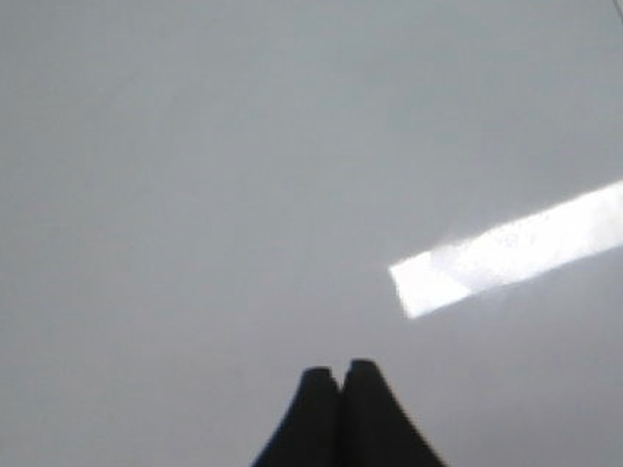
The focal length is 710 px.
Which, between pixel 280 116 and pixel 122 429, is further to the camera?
pixel 280 116

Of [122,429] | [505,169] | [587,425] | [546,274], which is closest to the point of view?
[587,425]

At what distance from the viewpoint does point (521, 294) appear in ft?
0.877

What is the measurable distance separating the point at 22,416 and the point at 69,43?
219 millimetres

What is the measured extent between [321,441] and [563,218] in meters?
0.208

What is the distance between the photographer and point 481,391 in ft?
0.854

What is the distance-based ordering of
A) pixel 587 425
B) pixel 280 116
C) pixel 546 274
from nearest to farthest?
pixel 587 425
pixel 546 274
pixel 280 116

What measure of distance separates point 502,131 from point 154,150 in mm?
179

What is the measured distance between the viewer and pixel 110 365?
0.334 meters

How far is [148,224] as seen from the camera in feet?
1.172

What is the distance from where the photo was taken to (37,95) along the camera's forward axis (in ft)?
1.408

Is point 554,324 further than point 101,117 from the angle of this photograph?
No

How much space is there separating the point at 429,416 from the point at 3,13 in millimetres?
381

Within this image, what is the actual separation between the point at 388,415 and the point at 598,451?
0.173 m

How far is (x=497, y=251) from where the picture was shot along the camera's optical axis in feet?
0.911

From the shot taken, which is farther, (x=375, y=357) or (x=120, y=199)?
(x=120, y=199)

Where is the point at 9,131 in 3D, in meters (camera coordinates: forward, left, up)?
(0.427, 0.175, 0.060)

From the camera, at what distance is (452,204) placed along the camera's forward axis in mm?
294

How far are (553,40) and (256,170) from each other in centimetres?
14.6

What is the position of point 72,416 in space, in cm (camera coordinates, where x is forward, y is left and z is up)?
(33.2, 10.8, -8.2)

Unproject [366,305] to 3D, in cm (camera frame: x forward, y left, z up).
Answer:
(29.3, -2.3, -2.9)

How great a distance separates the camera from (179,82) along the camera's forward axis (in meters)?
0.385

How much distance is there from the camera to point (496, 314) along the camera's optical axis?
0.269 m
